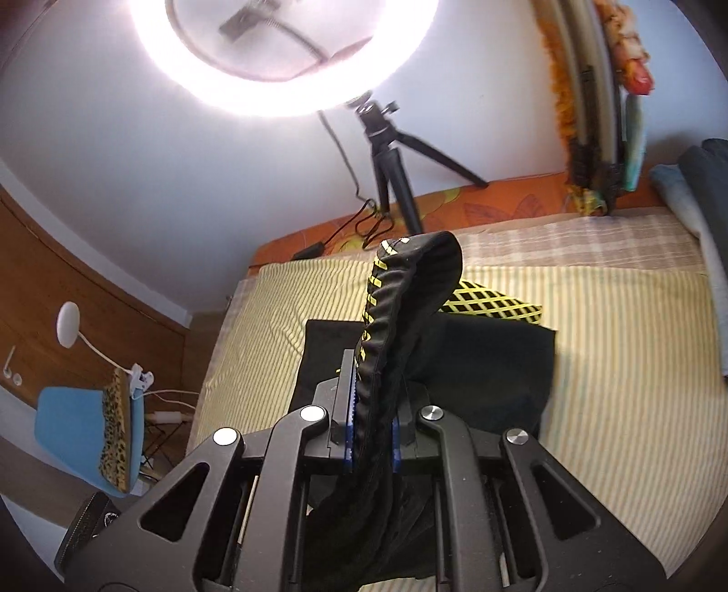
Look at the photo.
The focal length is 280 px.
**Looking at this photo, what's the depth of the spot at pixel (547, 210)? Report lengths in centimeters. Reply in plain English.**
Around 26.6cm.

**For this image, determine the depth of the spot at pixel (136, 335). Report lengths in centimeters. Reply in plain English.**
Roughly 120.2cm.

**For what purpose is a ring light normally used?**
A ring light is normally used to provide even illumination for photography or video recording.

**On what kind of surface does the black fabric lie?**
The black fabric lies on a bed covered with a striped sheet.

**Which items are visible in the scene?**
The scene contains a lit ring light, a tripod, a bed, black fabric, a blue chair and a gripper.

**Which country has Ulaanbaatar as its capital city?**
Mongolia has Ulaanbaatar as its capital city.

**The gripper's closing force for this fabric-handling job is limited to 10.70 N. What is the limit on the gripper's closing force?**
10.70 N

